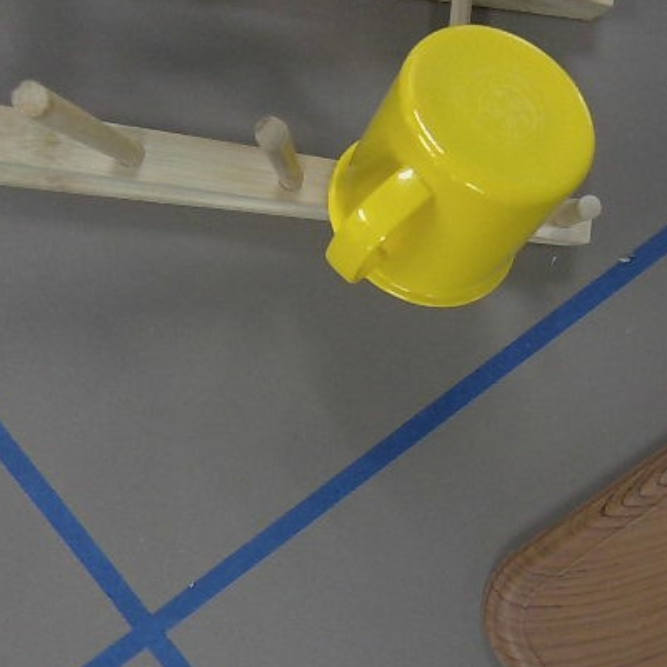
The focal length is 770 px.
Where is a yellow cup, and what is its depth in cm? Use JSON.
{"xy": [479, 140], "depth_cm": 22.7}
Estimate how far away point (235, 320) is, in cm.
33.4
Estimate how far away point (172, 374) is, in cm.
33.3
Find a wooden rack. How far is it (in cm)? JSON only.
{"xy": [39, 144], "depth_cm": 25.8}
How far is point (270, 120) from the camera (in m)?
0.20
